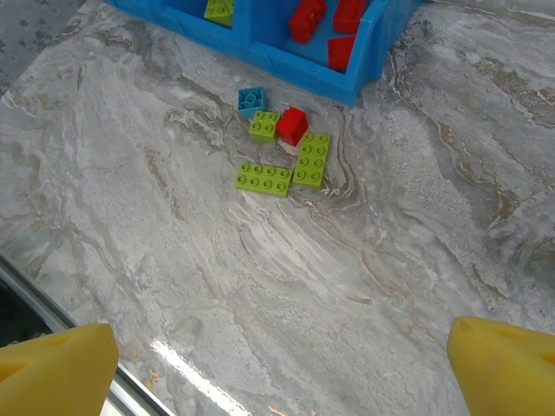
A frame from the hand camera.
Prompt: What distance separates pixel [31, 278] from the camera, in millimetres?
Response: 424

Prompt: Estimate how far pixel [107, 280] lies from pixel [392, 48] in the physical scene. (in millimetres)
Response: 451

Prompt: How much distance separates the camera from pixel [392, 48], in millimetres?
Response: 423

